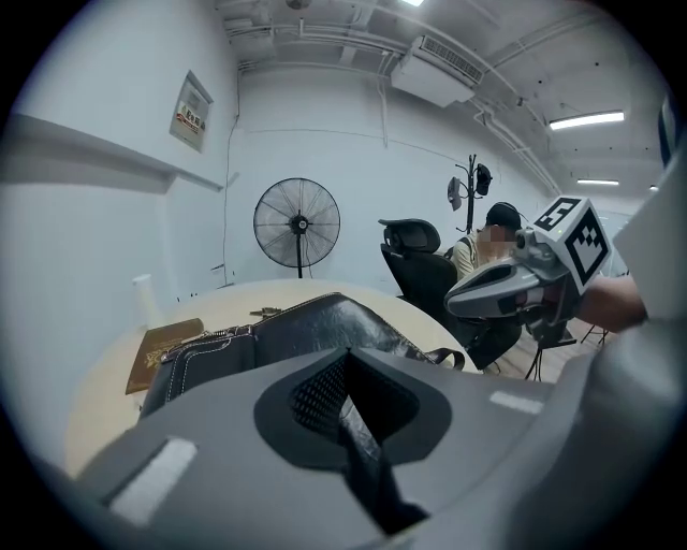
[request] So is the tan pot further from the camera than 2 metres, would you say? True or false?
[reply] No tan pot visible
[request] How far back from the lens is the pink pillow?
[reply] Can't see any pink pillow
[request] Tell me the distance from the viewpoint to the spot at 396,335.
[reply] 0.18 metres
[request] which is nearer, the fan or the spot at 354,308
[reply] The spot at 354,308
